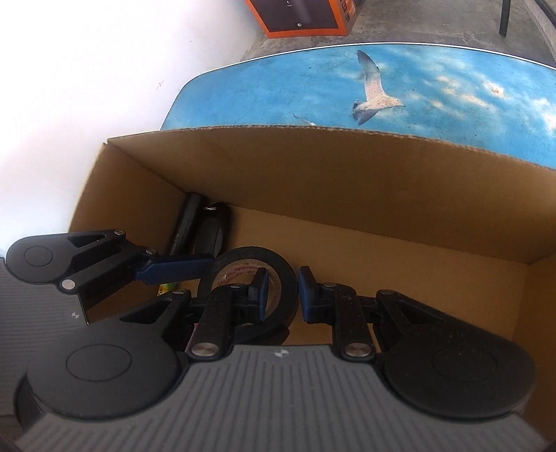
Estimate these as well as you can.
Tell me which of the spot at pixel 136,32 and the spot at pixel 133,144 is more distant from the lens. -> The spot at pixel 136,32 is the more distant one.
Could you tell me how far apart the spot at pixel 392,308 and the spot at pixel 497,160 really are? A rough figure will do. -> Estimated: 65 millimeters.
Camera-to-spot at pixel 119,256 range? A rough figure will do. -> Depth: 137 millimeters.
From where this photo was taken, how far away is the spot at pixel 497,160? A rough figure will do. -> Maybe 67 millimeters.
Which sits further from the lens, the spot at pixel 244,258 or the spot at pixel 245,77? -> The spot at pixel 245,77, I'd say.
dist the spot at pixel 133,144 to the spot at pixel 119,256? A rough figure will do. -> It comes to 80 millimeters.
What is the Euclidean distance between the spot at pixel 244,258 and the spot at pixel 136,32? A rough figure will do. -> About 945 millimeters apart.
